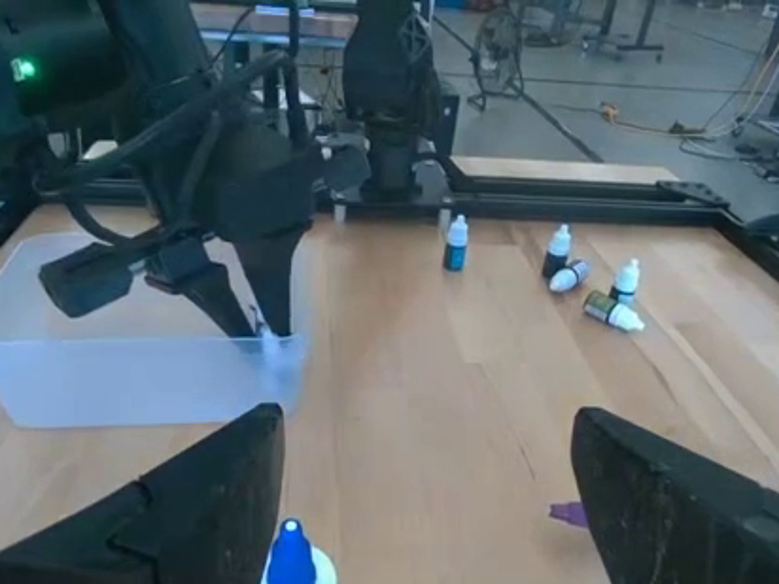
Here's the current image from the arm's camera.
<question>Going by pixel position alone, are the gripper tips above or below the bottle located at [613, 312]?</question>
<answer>below</answer>
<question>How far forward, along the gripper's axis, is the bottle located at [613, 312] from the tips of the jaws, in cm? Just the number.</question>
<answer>36.5</answer>
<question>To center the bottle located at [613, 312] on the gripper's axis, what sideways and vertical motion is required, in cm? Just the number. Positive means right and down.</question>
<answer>17.8, 9.7</answer>
